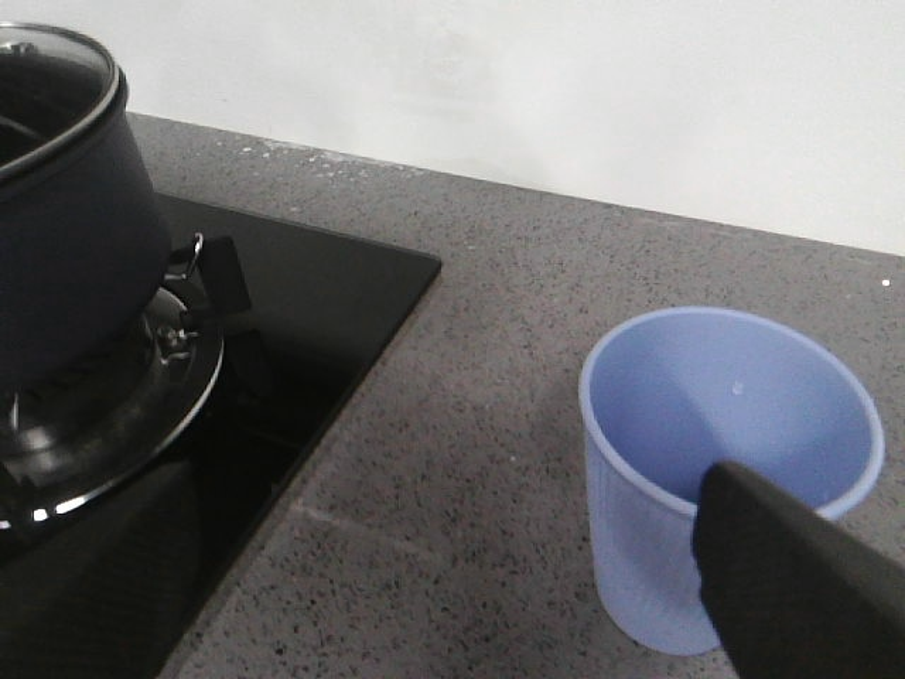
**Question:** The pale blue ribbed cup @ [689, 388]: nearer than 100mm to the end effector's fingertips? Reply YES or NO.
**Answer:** NO

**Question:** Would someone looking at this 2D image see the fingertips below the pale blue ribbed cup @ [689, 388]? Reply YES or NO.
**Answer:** YES

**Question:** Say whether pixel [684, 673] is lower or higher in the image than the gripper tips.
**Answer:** lower

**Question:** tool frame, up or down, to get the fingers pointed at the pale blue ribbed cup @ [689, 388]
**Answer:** down

